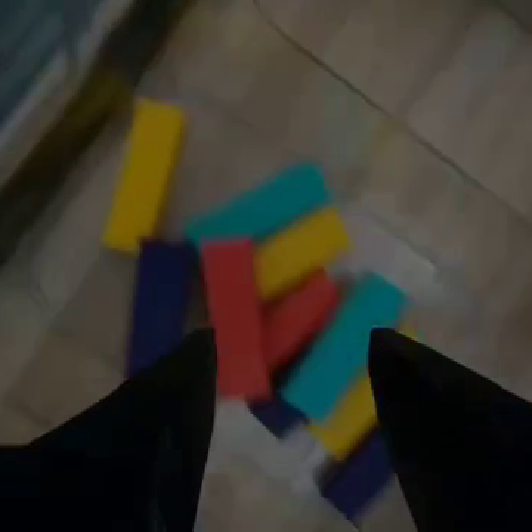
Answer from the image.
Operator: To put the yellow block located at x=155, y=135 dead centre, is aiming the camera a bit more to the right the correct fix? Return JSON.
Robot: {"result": "no"}
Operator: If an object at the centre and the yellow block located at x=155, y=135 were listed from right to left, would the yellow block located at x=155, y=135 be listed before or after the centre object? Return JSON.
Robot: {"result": "after"}
